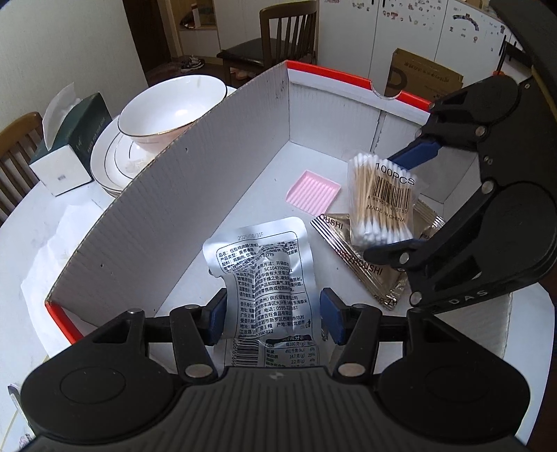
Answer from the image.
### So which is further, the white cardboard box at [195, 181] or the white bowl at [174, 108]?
The white bowl sits farther back.

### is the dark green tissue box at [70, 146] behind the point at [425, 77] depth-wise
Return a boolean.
false

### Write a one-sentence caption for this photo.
A black gripper reaches into a white box with a red rim that holds a few packaged items.

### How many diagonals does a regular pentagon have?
A regular pentagon has five diagonals.

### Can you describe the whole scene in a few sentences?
A large white box with a red rim sits on a light surface, with a few packaged items inside it and parts of a black robotic gripper in view. Behind the box are a white bowl and a plate. Wooden chairs can be seen further back.

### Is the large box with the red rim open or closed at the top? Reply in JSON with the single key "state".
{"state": "open"}

